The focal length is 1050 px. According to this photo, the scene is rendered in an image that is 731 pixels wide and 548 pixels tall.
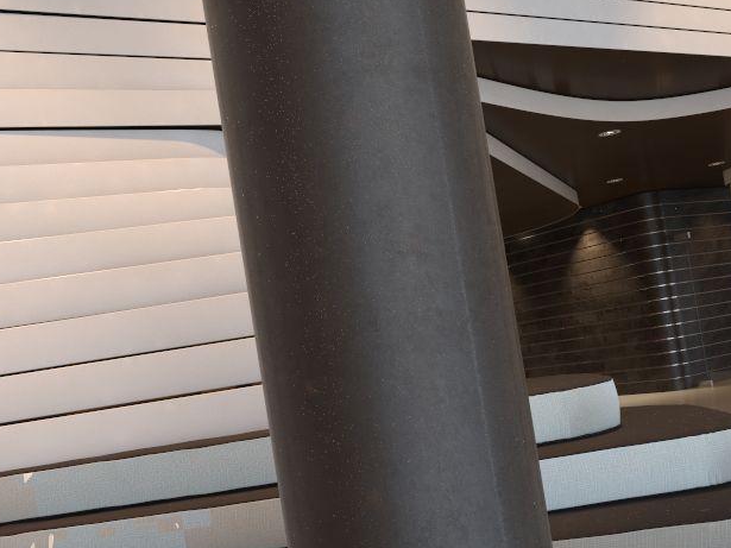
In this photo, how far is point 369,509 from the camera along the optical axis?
1324 millimetres

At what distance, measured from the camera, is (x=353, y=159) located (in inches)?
53.1

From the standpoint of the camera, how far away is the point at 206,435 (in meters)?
3.81

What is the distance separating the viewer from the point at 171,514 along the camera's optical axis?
3333mm

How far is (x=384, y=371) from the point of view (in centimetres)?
133

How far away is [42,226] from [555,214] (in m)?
9.78

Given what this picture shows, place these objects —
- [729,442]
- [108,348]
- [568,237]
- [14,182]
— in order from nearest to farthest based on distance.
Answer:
[729,442], [108,348], [14,182], [568,237]

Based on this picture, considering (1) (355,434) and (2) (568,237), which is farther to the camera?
(2) (568,237)

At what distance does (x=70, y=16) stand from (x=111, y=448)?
222 centimetres

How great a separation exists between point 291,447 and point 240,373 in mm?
2597

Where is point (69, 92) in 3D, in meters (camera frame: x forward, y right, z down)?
(4.82, -1.33, -0.81)

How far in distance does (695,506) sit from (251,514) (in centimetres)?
135

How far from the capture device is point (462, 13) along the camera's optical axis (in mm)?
1483

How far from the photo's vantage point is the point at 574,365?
15.2 m

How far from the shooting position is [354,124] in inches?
53.3

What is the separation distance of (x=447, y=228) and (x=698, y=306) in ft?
43.3

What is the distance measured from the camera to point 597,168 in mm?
11181

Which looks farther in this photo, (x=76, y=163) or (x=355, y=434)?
(x=76, y=163)

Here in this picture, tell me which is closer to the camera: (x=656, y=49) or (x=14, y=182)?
(x=14, y=182)

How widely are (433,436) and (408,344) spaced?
0.40ft

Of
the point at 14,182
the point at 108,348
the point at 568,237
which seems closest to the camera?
the point at 108,348

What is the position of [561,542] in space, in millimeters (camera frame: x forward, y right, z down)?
(2779, 529, 725)

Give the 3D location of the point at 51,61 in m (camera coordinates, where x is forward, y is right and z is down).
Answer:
(4.86, -1.42, -0.96)
